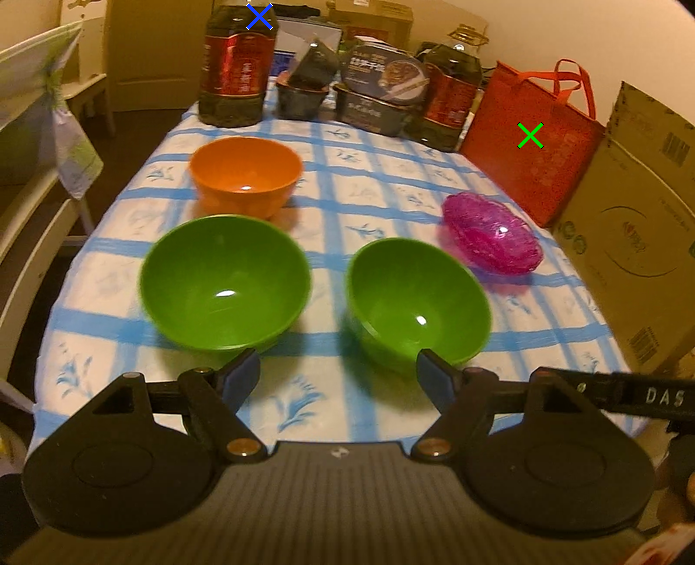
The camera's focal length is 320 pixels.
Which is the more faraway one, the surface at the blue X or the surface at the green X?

The surface at the green X.

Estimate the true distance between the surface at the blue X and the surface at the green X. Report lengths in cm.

63.6 cm.

